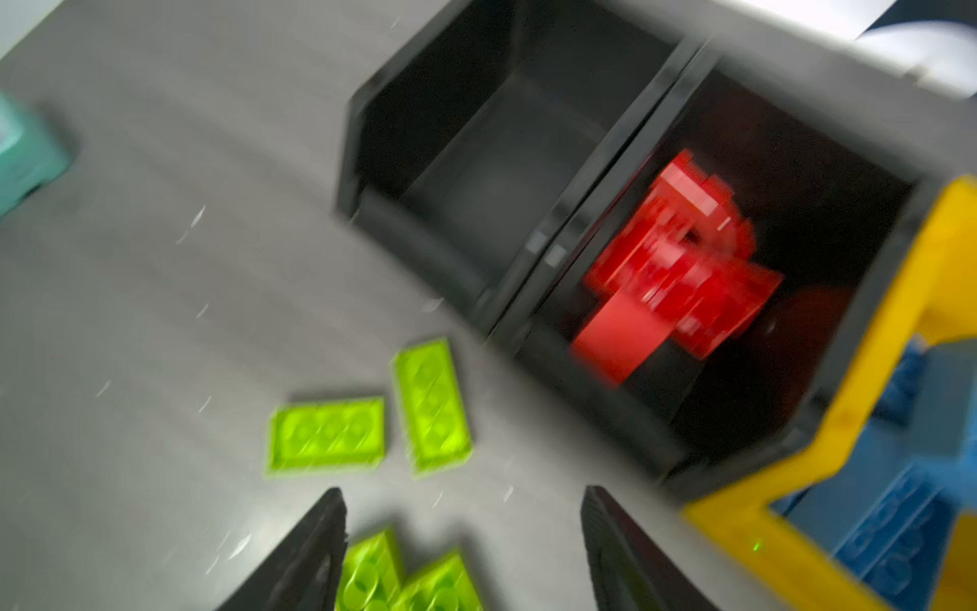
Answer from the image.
<question>To aim at the black container located at (493, 121), where should the TCP go, across and up or down, in centimetres? No need to be exact. Just the number. Positive means right and down.</question>
<answer>(+2, -9)</answer>
<question>Can you see if the smooth red block located at (626, 332) is left of the fingertips? Yes or no?</question>
<answer>No</answer>
<question>Are my finger tips less than 7.8 cm off from the yellow container located at (826, 584)? Yes or no?</question>
<answer>No</answer>
<question>would 60 cm of forward travel leave the gripper short of the black container located at (493, 121)
Yes or no?</question>
<answer>No</answer>
<question>Find the distance between the smooth red block located at (626, 332) and the camera. (in centimetres) No need to be exact. Just the number.</question>
<answer>17</answer>
